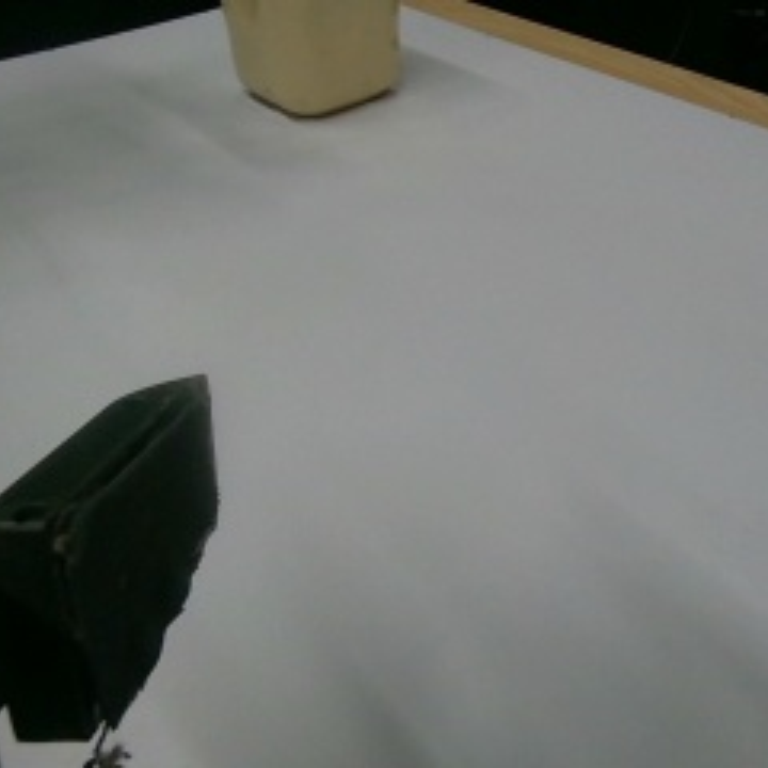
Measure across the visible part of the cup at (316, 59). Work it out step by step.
Real size ≈ 9.8 cm
Opposite edges: (235, 59), (401, 59)
Apparent size = 401 - 235 = 166 px
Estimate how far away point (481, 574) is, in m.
0.192
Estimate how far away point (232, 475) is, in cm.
21.9
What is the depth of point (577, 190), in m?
0.343
